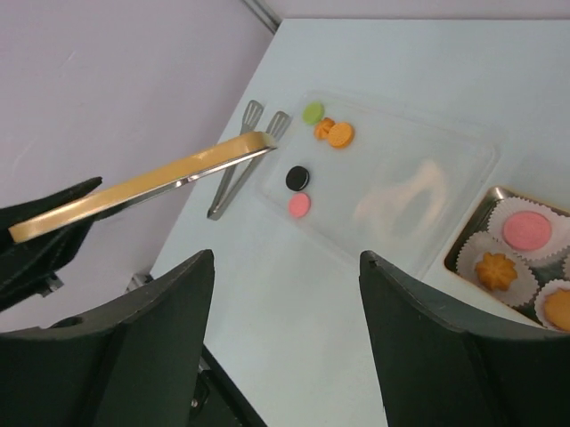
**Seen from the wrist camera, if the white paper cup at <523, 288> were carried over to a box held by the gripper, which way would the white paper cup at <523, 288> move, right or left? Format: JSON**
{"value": "left"}

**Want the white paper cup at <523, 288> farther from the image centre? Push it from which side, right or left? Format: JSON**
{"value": "left"}

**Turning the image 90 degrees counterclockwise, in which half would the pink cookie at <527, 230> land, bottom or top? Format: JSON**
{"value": "top"}

